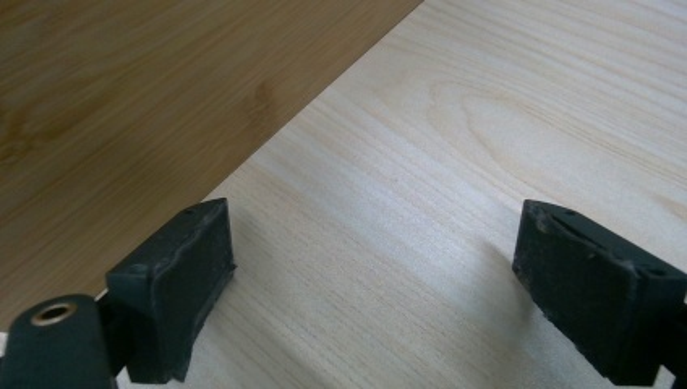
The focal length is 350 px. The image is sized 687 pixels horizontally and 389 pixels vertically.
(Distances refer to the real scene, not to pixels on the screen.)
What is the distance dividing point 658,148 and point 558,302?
8.9 centimetres

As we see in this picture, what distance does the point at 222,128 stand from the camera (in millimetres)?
102

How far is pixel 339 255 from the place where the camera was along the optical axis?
10.4 cm

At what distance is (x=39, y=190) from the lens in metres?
0.069

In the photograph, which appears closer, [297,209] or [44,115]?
[44,115]

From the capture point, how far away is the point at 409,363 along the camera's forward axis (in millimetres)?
90

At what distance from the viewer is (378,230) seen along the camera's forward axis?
0.108 metres

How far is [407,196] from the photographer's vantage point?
0.113m

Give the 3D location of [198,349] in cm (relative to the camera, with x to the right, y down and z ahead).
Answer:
(-3.8, 4.0, 9.1)

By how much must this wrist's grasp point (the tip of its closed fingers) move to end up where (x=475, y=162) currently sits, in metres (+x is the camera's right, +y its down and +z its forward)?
(0.036, -0.017, 0.007)

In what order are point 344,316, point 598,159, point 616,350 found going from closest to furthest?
point 616,350 → point 344,316 → point 598,159

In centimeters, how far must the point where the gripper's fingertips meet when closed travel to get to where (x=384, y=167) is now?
1.8

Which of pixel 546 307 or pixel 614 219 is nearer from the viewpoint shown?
pixel 546 307

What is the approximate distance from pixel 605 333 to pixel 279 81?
0.336 feet

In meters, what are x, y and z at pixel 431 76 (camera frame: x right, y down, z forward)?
(0.035, -0.046, 0.139)

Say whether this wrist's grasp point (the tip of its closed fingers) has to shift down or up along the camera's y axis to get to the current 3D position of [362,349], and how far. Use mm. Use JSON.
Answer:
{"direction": "down", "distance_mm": 34}

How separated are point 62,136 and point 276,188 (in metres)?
0.058

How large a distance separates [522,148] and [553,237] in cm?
5.7

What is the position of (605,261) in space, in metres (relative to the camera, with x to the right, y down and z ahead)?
(0.047, 0.012, 0.062)

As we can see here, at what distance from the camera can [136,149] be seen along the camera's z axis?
8.2 cm

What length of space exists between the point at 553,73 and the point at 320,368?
0.139 meters

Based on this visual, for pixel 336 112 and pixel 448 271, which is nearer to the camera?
pixel 448 271

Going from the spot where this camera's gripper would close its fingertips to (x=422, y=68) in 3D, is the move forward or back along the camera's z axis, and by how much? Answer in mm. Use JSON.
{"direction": "forward", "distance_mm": 29}

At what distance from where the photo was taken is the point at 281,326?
9.4cm

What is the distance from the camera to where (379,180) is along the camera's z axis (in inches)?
4.58

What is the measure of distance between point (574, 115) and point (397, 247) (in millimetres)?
86

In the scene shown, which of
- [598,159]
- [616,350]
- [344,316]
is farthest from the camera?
[598,159]
